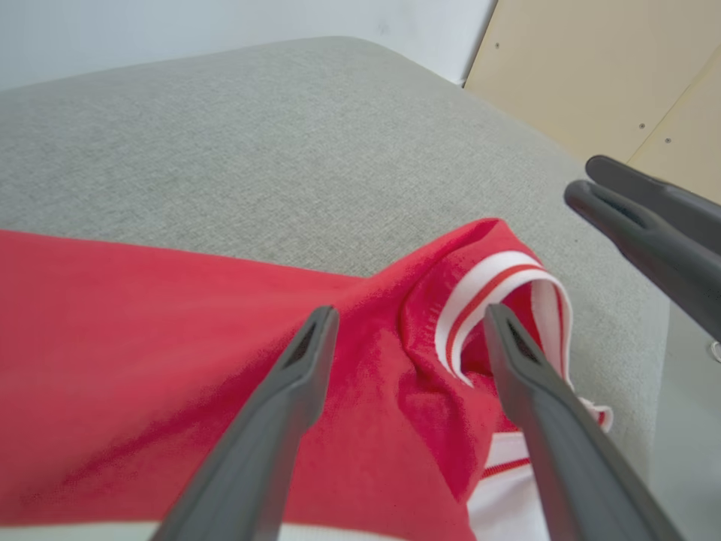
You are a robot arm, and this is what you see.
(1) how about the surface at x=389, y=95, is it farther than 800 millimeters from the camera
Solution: No.
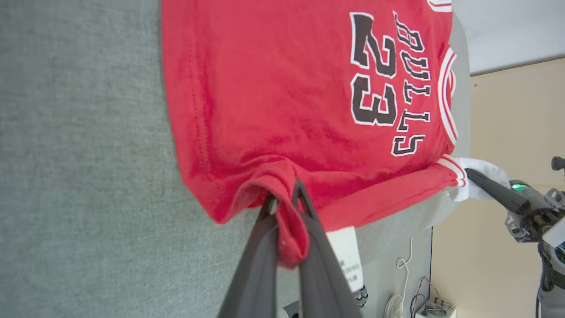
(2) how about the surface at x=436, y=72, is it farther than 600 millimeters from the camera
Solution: No.
